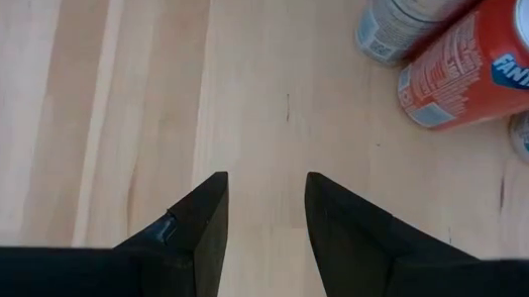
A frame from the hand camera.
Aligning the fingers with the orange can near <478, 60>, as seen in the wrist camera, takes a vertical move of 3 cm up.
Moving straight along its axis, the tool tip reaches the level of the orange can near <478, 60> after 8 cm.
With the gripper as reference, the orange can near <478, 60> sits to the right.
